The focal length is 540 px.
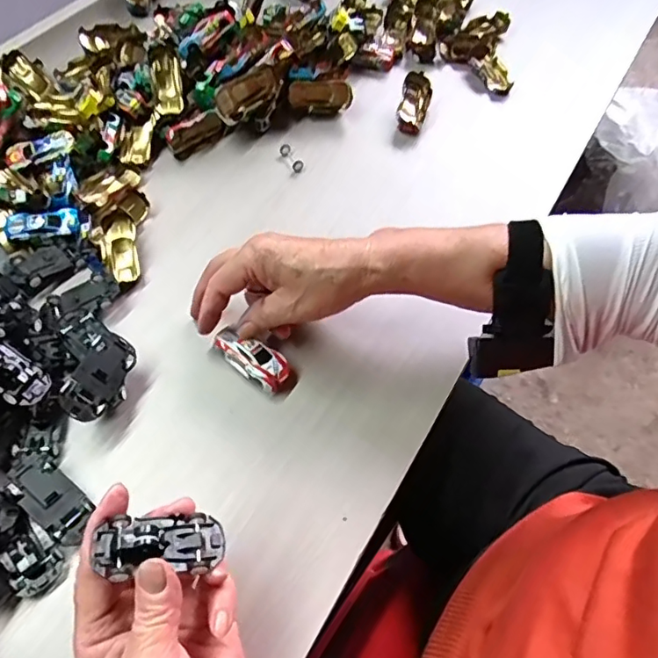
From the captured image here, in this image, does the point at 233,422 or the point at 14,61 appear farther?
the point at 14,61

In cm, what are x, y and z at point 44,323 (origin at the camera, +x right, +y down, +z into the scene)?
(-22.1, -0.4, 42.1)

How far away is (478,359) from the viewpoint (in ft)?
1.28

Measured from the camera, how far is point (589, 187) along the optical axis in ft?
4.50

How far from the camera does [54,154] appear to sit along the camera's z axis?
0.50 m

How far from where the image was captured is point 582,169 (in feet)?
4.33

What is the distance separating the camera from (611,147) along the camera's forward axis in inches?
50.48

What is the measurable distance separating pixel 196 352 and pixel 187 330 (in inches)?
0.82

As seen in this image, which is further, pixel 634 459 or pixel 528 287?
pixel 634 459

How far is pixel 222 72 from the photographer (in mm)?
513

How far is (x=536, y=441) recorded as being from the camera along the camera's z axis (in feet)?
1.86

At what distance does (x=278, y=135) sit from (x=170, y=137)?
10.6 centimetres

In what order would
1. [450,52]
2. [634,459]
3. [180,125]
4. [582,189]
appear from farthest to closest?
[582,189]
[634,459]
[450,52]
[180,125]

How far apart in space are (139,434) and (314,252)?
0.595 ft

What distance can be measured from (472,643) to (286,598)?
129 millimetres

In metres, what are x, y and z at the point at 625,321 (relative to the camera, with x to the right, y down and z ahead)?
(0.192, -0.004, 0.352)

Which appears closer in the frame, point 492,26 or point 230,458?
point 230,458

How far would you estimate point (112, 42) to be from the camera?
600 millimetres

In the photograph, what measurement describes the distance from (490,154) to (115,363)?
0.52 m

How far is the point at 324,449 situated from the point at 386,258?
0.463 feet

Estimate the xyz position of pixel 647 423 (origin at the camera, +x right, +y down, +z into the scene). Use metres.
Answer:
(0.721, 0.215, 1.222)

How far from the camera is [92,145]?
19.31 inches

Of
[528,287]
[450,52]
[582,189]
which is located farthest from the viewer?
[582,189]
